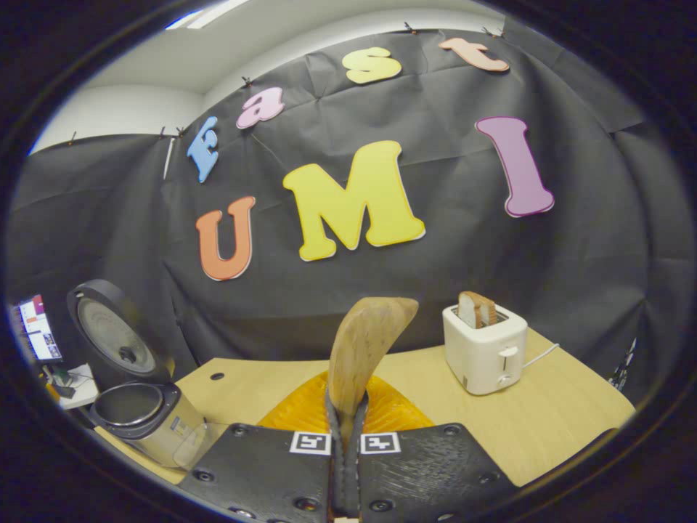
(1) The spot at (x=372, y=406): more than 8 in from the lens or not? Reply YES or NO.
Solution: NO
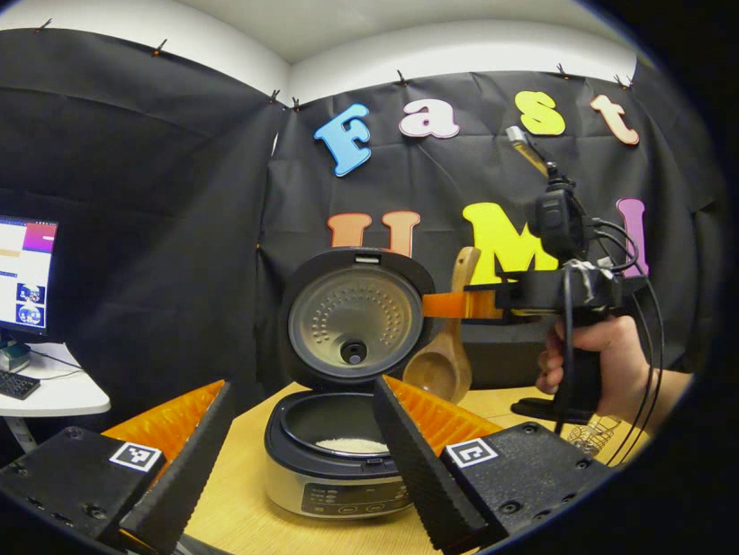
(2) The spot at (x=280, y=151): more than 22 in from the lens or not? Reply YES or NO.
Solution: YES
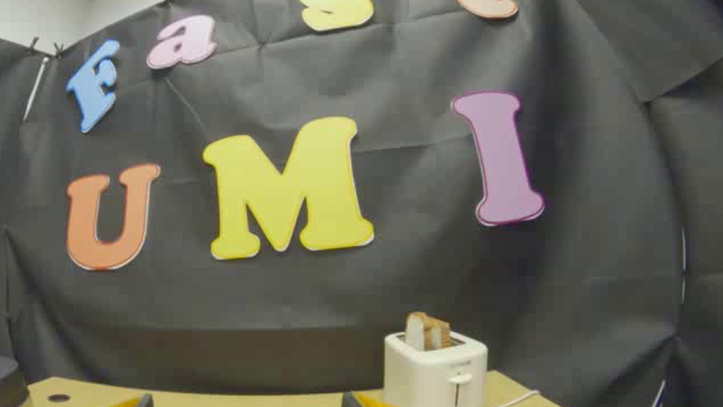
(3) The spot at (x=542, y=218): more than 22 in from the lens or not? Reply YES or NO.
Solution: YES
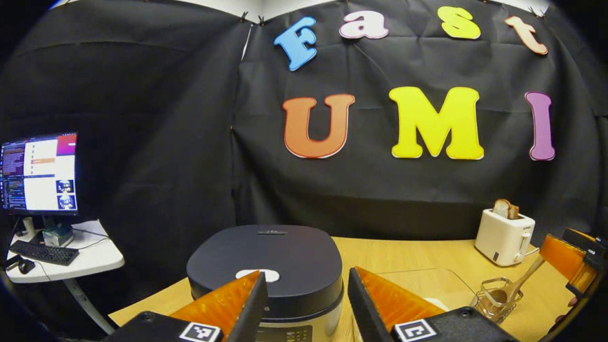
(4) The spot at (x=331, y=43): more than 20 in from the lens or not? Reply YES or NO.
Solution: YES
